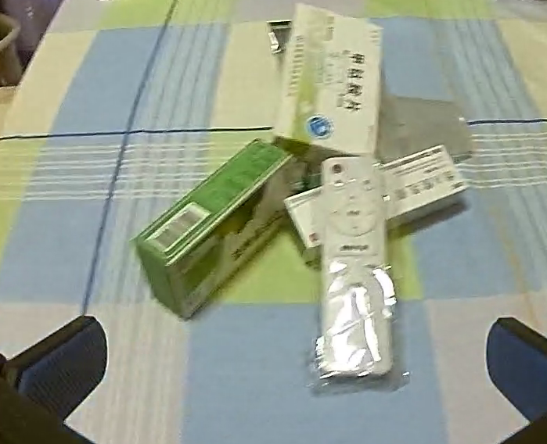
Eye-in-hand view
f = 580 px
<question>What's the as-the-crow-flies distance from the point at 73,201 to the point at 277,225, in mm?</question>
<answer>161</answer>
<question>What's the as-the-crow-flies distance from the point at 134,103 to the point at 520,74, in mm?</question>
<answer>366</answer>
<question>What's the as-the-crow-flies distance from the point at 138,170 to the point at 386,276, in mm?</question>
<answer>218</answer>
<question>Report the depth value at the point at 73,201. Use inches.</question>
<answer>17.0</answer>
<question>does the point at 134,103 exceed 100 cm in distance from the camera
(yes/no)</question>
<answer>No</answer>
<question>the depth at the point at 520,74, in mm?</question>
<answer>518</answer>
